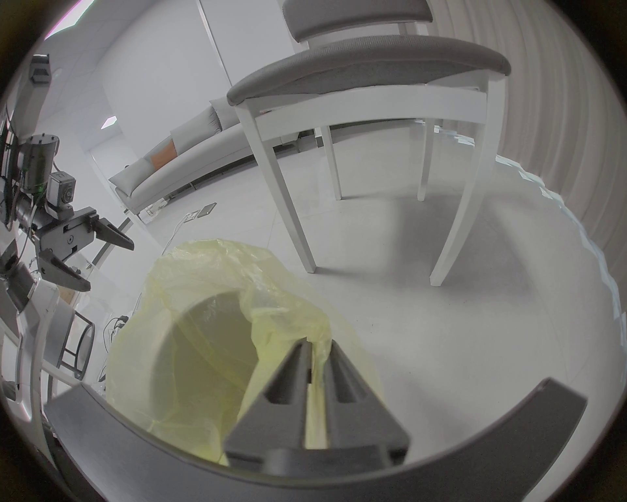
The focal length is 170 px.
Question: Check which of the point at [338, 159] and the point at [205, 229] is farther from the camera.
Answer: the point at [338, 159]

Question: Checking: how far is the point at [346, 320] from my camera right now? A rough figure will do.
Answer: 361 mm

Question: how about the point at [303, 163], is it farther than 2000 mm from the camera
Write 1 for yes and 0 for no.
Answer: 0

Question: Identify the one closer to the camera: the point at [441, 356] or the point at [309, 214].
Answer: the point at [441, 356]

Question: How far does the camera sit from the point at [213, 123]? A rough figure will do.
Answer: 1474 mm

